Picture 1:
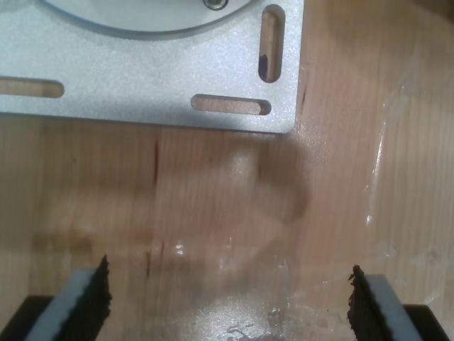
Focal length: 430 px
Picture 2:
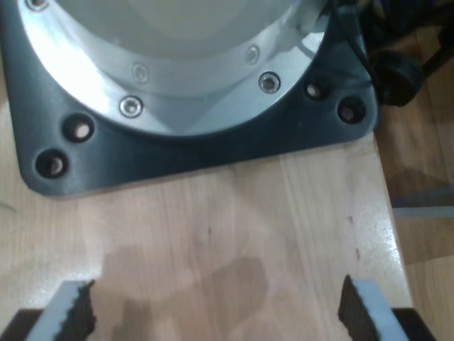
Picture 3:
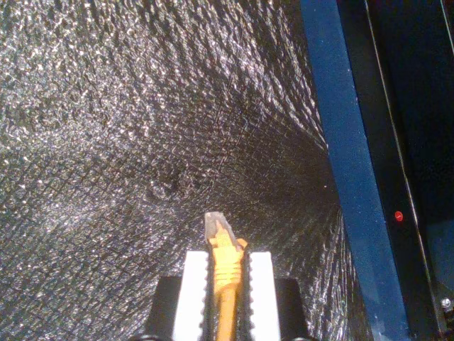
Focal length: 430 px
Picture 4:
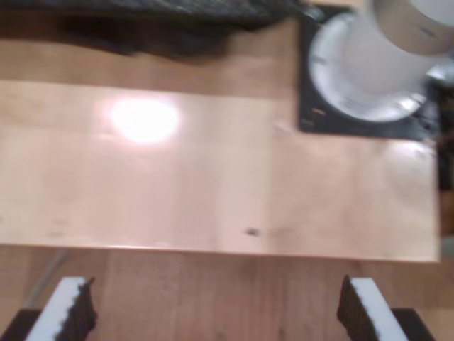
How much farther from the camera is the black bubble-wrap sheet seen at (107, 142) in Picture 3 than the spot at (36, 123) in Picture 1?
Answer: 18 cm
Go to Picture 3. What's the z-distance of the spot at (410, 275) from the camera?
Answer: 44 cm
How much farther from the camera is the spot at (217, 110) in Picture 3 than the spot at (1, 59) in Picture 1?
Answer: 23 cm
